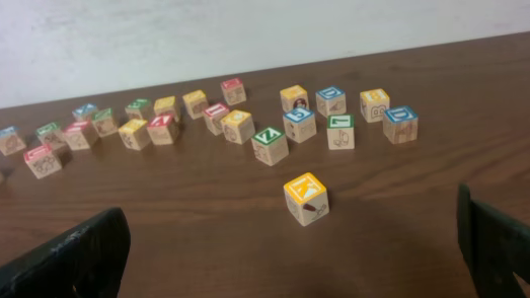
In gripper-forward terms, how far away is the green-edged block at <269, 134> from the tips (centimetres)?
27 cm
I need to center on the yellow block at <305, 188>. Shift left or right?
Right
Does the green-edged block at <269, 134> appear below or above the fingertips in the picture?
Above
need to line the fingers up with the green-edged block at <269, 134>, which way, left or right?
Left
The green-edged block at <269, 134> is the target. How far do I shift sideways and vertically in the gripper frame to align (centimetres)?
2 cm left, 11 cm down
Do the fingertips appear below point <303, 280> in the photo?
No
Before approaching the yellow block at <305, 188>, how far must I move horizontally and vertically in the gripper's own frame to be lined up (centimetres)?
2 cm right, 11 cm down
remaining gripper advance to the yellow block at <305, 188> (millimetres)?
176 mm
